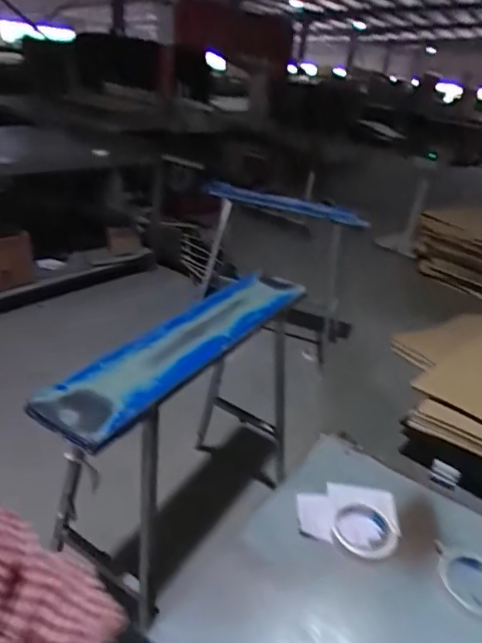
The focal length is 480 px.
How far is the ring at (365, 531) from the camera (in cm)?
70.9
